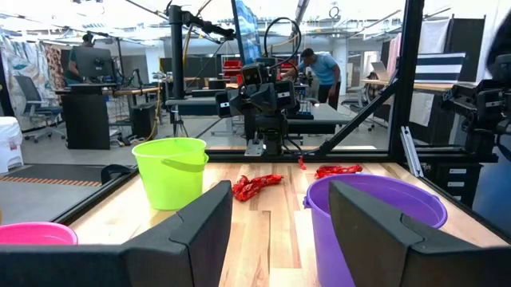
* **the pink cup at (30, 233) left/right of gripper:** left
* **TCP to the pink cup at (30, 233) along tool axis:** 10.9 centimeters
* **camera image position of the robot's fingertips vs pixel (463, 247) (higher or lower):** higher
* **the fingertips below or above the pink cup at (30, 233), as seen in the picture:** above
